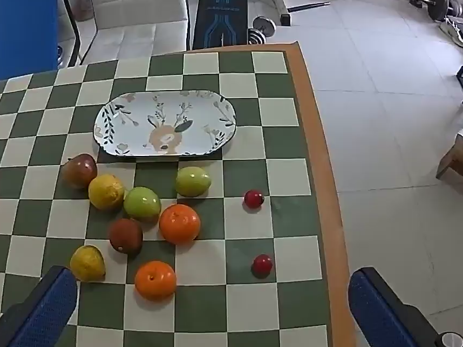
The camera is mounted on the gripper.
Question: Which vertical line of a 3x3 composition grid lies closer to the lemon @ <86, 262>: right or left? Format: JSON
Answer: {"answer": "left"}

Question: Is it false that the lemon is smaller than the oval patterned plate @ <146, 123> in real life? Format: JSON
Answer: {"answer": "no"}

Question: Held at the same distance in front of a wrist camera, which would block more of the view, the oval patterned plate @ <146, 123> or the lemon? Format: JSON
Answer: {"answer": "the oval patterned plate"}

